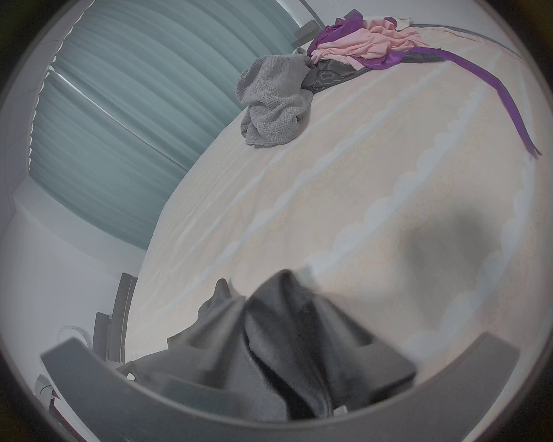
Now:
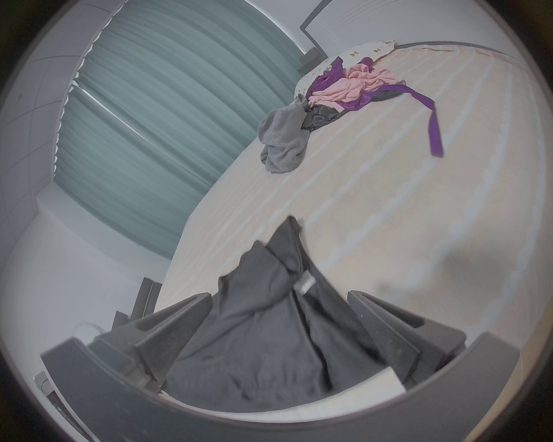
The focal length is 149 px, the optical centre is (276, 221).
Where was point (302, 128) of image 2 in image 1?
[303, 87]
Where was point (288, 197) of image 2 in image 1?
[285, 186]
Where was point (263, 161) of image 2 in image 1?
[244, 133]
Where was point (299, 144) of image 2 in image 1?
[301, 103]
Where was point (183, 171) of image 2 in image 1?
[157, 154]
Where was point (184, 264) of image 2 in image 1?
[151, 269]
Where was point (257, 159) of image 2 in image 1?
[238, 133]
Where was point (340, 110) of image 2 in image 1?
[359, 67]
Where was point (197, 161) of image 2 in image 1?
[173, 143]
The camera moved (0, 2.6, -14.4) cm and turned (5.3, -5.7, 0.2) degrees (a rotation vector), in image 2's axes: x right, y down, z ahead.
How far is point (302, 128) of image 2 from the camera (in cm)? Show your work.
Same point in image 1: (303, 87)
Lens distortion: too large to triangulate
Depth by eye ~ 41.1 cm
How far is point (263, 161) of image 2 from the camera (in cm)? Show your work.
Same point in image 1: (244, 133)
Lens distortion: too large to triangulate
Depth by eye ~ 50.1 cm
